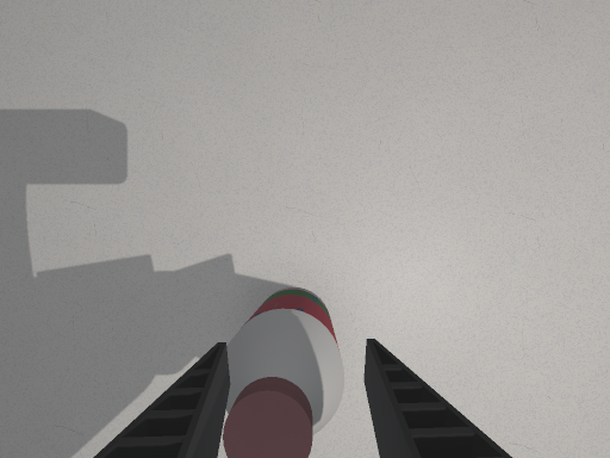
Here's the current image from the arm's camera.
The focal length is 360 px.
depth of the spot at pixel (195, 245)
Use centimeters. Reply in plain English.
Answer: The camera depth at the spot at pixel (195, 245) is 29.8 cm.
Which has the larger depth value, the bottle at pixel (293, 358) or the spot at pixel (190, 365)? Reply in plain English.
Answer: Between the bottle at pixel (293, 358) and the spot at pixel (190, 365), the greater distance from the camera belongs to the spot at pixel (190, 365).
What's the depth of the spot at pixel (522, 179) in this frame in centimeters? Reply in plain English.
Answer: Measured from the camera, the spot at pixel (522, 179) is 29.6 cm away.
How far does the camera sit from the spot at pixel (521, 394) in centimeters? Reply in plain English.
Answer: The z-distance from the camera to the spot at pixel (521, 394) is 28.7 cm.
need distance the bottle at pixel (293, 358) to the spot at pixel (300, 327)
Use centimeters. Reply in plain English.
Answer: As the crow flies, the bottle at pixel (293, 358) to the spot at pixel (300, 327) is 2.0 cm.
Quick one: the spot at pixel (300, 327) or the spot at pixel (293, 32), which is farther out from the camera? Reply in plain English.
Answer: Comparing the spot at pixel (300, 327) and the spot at pixel (293, 32), the more distant object is the spot at pixel (293, 32).
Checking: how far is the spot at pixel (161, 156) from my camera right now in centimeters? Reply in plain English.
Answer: The spot at pixel (161, 156) has a depth from the camera of 30.3 cm.
